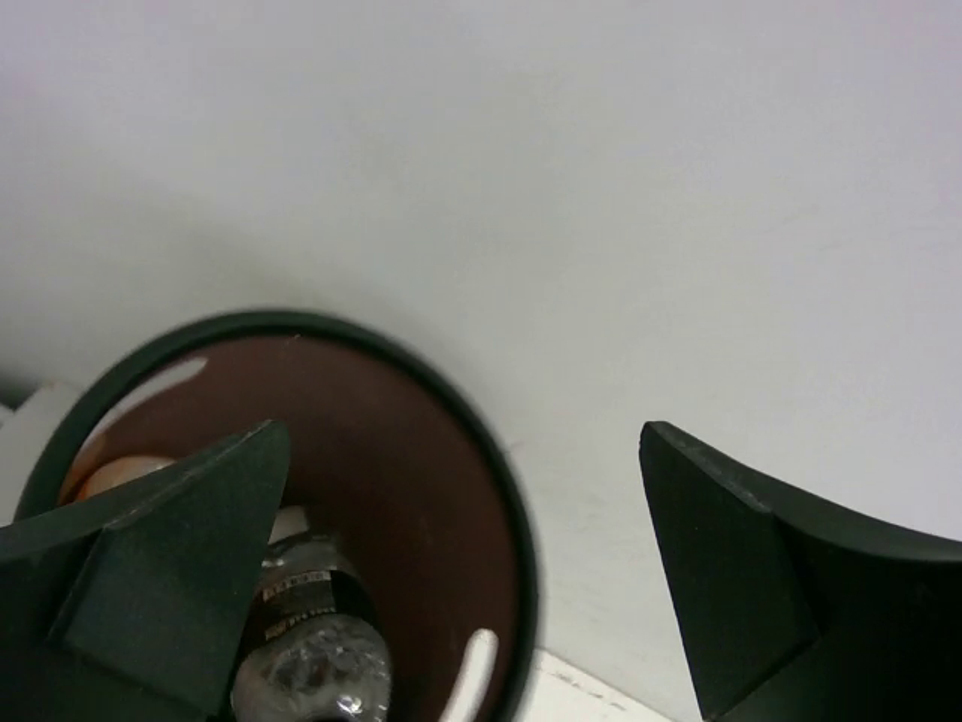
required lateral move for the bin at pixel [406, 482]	left
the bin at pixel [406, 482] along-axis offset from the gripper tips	6.5 centimeters
